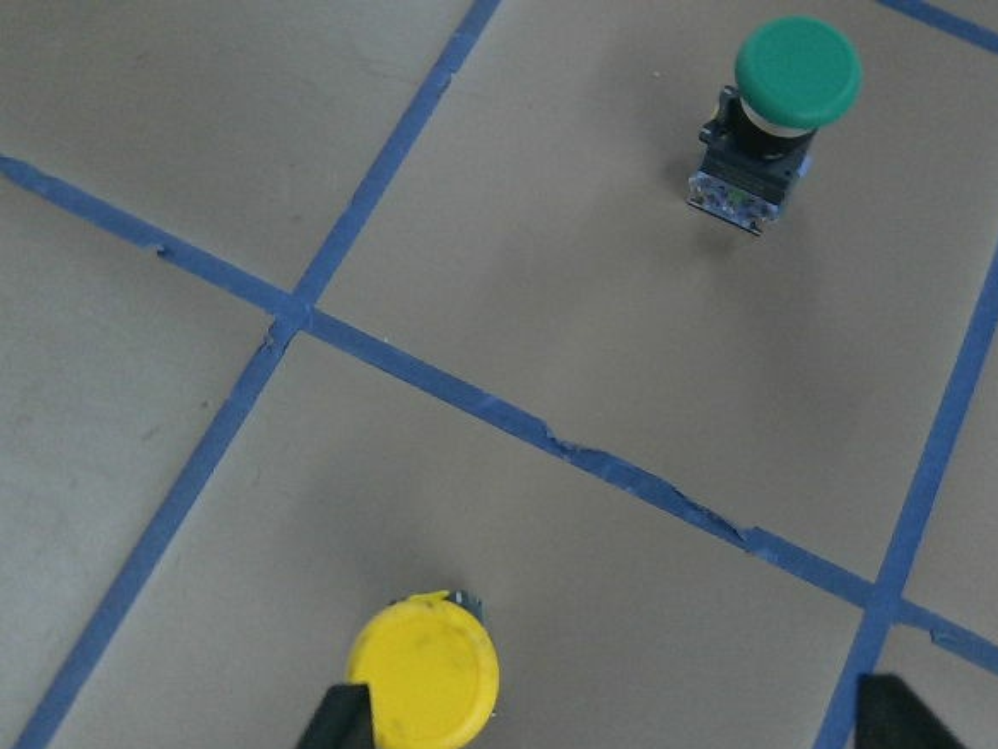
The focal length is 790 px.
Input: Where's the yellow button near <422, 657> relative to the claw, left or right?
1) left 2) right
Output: 1)
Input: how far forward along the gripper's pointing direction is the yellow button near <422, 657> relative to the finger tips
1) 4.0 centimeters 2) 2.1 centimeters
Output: 1)
